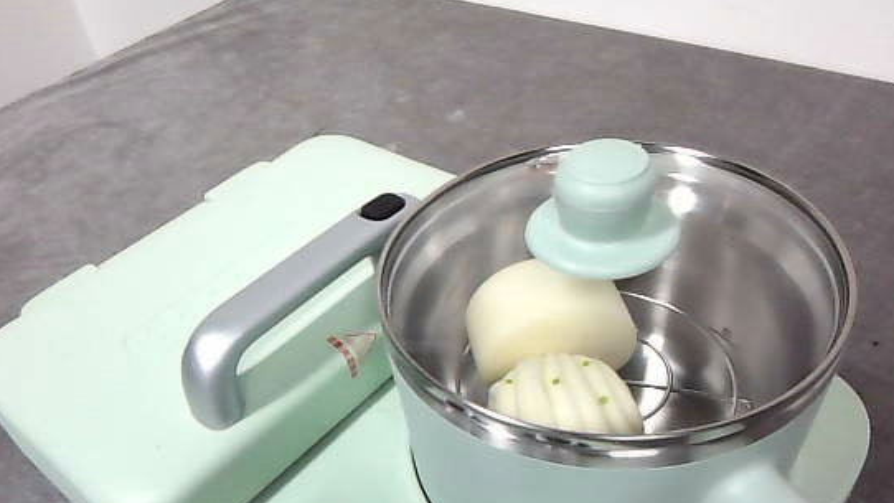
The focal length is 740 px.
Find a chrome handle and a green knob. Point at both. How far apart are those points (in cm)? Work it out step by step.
Chrome handle: pixel (277, 309), depth ≈ 30.3 cm
Green knob: pixel (604, 202), depth ≈ 22.8 cm
Offset across the image ≈ 11.6 cm
Depth offset = 30.3 - 22.8 = 7.5 cm
Distance = √(offset across the image² + depth offset²) = √(11.6² + 7.5²) = 13.8 cm
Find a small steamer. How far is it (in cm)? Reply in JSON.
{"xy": [614, 467], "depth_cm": 21.5}
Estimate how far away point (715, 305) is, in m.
0.306
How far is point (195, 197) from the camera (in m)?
0.605
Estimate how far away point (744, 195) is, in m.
0.281
